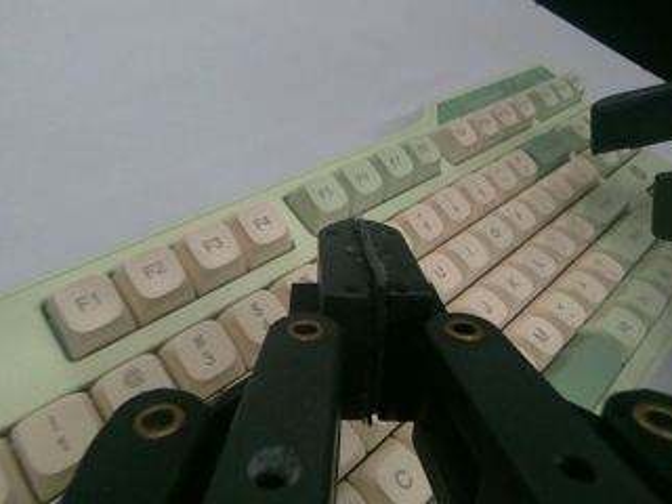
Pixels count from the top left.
farthest of the point at x=528, y=467 and the point at x=72, y=164	The point at x=72, y=164.
the point at x=568, y=87 depth value	27.4 centimetres.
distance between the point at x=568, y=87 and the point at x=72, y=164	26.9 centimetres.
closer to camera (the point at x=553, y=213 vs the point at x=276, y=244)	The point at x=276, y=244.
the point at x=70, y=95 depth (from camera)	21.3 centimetres.
depth at the point at x=574, y=32	45.2 centimetres.
